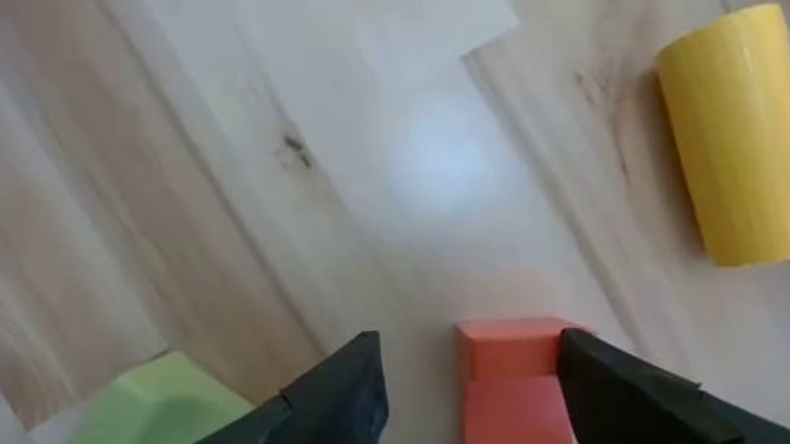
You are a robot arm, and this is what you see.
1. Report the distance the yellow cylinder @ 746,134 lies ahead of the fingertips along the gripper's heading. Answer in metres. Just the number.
0.022
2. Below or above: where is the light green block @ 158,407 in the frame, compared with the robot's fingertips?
below
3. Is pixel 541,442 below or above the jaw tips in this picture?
below
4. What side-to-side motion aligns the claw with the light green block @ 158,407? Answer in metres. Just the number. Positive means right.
-0.071
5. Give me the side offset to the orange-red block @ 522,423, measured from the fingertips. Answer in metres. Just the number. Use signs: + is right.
0.011
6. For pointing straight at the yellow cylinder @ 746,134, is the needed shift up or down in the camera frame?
up
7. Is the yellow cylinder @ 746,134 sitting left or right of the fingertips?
right
